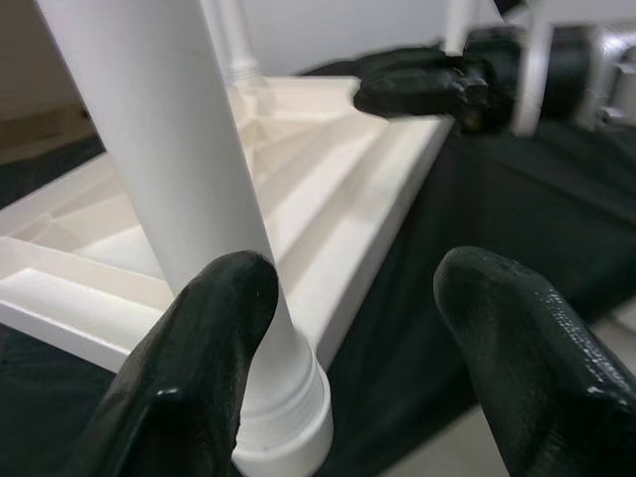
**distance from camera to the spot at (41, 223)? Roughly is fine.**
approximately 0.30 m

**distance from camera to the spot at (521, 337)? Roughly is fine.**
approximately 0.07 m

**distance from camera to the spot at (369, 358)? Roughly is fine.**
approximately 0.24 m

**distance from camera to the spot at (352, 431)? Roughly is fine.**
approximately 0.21 m

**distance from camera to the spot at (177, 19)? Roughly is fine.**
approximately 0.10 m

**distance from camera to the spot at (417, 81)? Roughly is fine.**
approximately 0.25 m

